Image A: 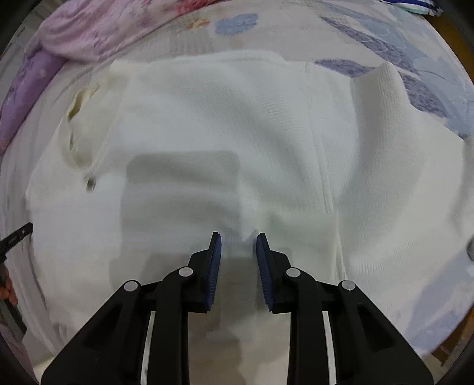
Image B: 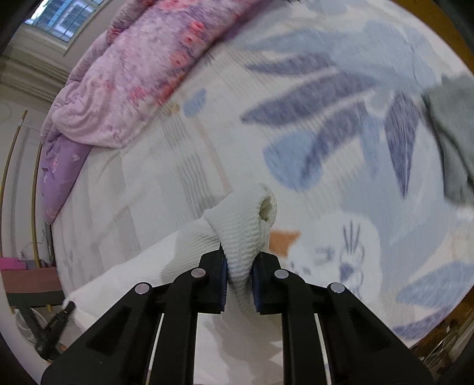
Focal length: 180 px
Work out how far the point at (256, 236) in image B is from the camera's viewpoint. 3.7 inches
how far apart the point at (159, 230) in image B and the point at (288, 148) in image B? 10.5 inches
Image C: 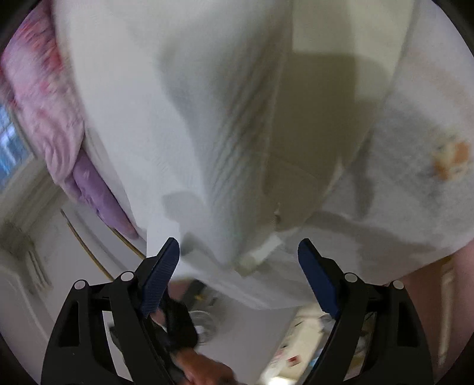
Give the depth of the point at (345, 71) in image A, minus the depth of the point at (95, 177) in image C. -16.9 inches
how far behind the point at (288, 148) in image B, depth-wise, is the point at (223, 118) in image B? 2.1 inches
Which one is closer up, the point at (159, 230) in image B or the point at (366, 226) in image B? the point at (366, 226) in image B
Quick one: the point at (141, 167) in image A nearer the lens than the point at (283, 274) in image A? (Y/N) N
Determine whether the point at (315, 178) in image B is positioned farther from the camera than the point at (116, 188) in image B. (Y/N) N
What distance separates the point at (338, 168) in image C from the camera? 3.4 inches
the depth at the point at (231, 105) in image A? 5.6 inches
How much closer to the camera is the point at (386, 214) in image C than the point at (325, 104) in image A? 2.0 inches
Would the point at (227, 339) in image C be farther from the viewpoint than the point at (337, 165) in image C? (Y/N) Y
